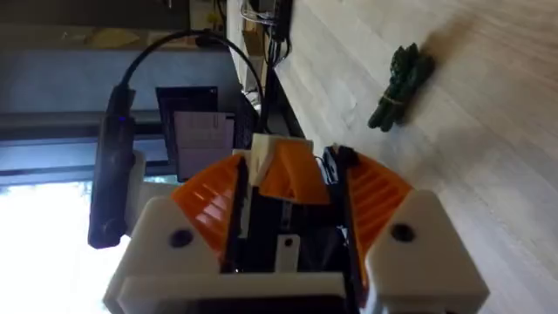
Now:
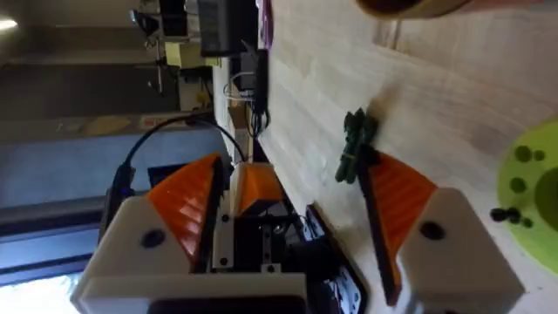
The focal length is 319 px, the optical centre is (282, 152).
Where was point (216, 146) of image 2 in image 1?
[228, 72]
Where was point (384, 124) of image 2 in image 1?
[443, 65]
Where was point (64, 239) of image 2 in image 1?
[73, 150]
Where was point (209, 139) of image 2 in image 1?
[221, 63]
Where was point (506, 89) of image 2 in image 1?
out of view
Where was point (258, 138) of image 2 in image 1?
[275, 68]
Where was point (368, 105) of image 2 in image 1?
[425, 41]
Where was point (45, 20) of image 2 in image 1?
out of view
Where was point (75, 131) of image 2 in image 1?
[80, 41]
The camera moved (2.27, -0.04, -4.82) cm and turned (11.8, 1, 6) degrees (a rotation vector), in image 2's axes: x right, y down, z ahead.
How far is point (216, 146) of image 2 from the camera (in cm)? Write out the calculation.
In image 1: (228, 72)
Lens distortion: small
With the camera's turn undone = (228, 72) rotated by (-11.8, -1, -6) degrees = (219, 145)
Parallax in x = 219 − 216 = 3 px, too small to triangulate
Estimated depth ≈ 316.9 cm
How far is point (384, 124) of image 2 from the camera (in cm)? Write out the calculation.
In image 1: (443, 65)
Lens distortion: small
With the camera's turn undone = (443, 65) rotated by (-11.8, -1, -6) degrees = (424, 118)
Parallax in x = 424 − 384 = 40 px
Pixels from centre = 424 − 282 = 142 px
Depth = (focal length × move right − pixels from centre × move ahead) ÷ parallax = (319 × 2.27 − 142 × (-4.82)) ÷ 40 = (724.13 − (-684.44)) ÷ 40 = 1408.57 ÷ 40 = 35.2 cm
